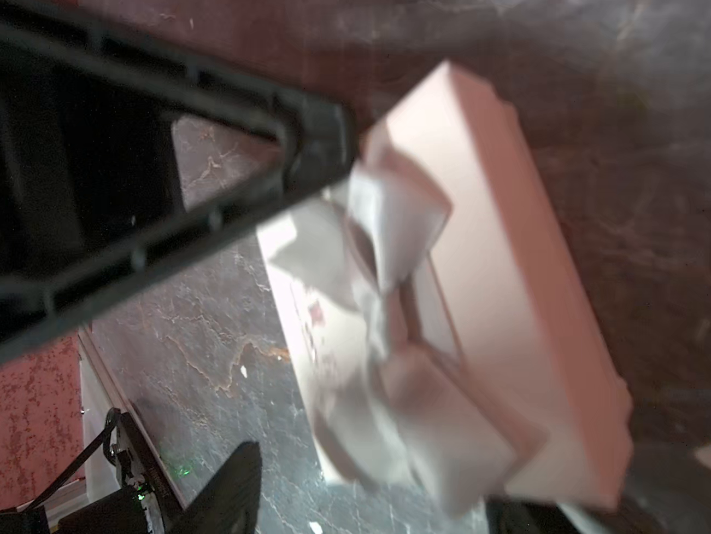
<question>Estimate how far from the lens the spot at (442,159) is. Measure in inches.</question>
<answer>2.9 inches</answer>
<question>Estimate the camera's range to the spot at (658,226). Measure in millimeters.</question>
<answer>74 millimeters</answer>
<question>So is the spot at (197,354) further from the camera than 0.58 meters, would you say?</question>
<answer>Nope</answer>
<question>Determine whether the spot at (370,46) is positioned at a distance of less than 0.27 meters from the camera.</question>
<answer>Yep</answer>
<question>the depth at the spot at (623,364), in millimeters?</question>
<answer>82 millimeters</answer>
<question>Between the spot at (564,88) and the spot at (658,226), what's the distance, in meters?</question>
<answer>0.035 meters</answer>
